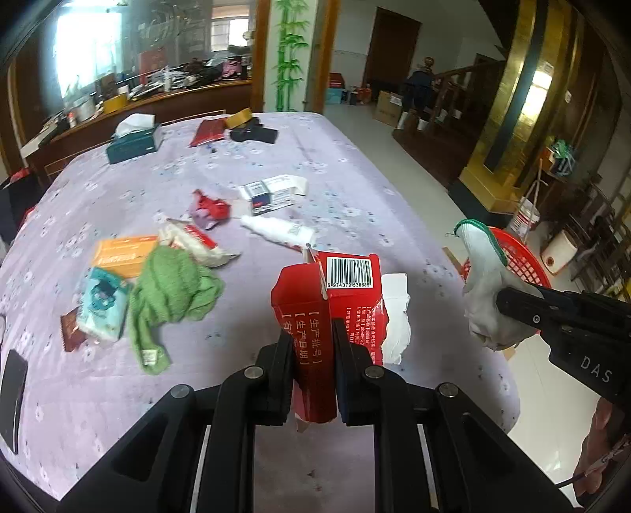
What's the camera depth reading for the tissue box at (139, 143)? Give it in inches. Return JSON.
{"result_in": 16.3}
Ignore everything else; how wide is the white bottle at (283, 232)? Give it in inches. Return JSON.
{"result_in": 1.1}
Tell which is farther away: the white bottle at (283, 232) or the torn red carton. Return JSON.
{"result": "white bottle"}
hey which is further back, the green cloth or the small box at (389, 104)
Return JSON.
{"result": "small box"}
